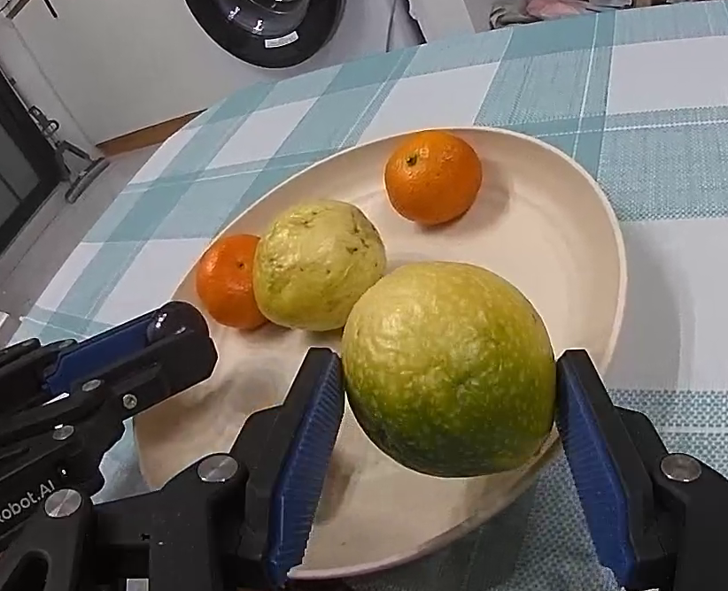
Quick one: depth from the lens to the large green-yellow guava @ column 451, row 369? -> Roughly 100 millimetres.
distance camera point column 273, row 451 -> Its depth is about 85 millimetres.
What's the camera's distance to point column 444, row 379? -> Roughly 100 millimetres from the viewpoint.
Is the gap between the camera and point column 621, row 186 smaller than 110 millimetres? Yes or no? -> no
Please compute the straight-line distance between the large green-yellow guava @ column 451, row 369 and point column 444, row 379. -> ~2 millimetres
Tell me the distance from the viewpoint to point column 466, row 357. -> 100 millimetres from the camera.
